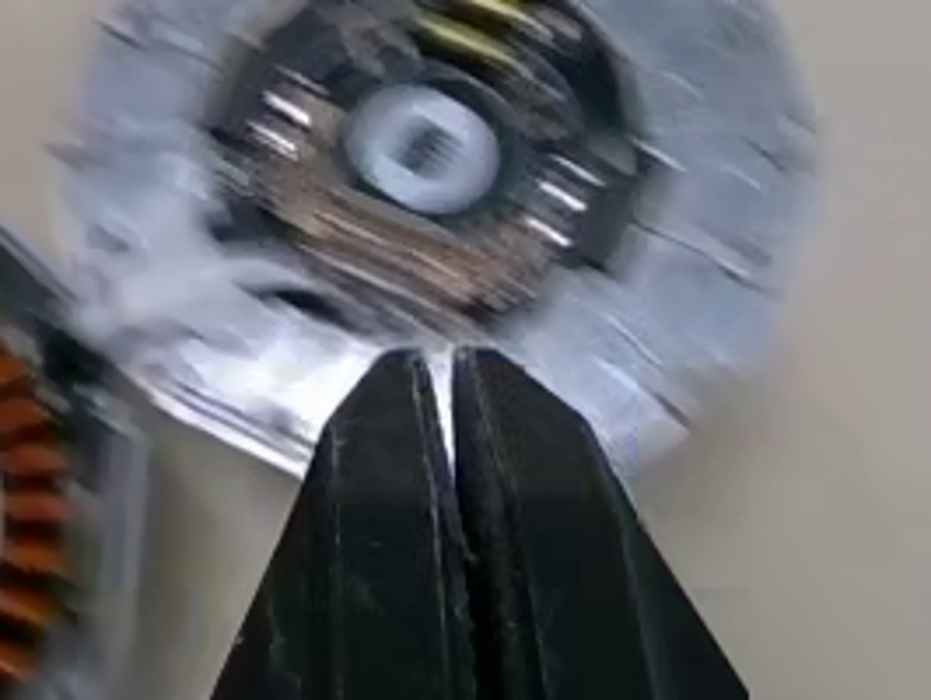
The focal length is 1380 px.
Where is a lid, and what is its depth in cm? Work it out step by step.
Location: (439, 145)
Endpoints: (63, 150), (812, 142)
Size in the image = √((812 - 63)² + (150 - 142)²) = 749 px
True size ≈ 8.9 cm
Depth = focal length · true size / size in the image = 1380 · 8.9 / 749 = 16.4 cm
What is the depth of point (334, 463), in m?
0.082
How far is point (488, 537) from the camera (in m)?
0.076
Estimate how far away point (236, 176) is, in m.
0.166
